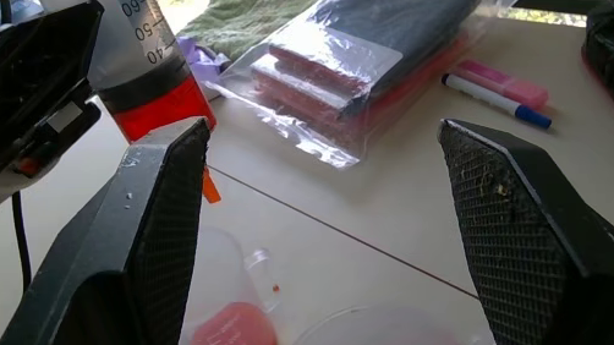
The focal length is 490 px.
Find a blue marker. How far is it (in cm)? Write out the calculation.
Pixel: (519, 110)
Opposite edges: (443, 76), (551, 125)
Size in pixels = √((551 - 443)² + (125 - 76)²) = 119 px
Physical size ≈ 12.1 cm
Distance from the camera = focal length × physical size / size in pixels = 490 × 12.1 / 119 = 49.8 cm
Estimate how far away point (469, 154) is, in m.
0.090
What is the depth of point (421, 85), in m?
0.525
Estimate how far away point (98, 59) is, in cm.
17.9
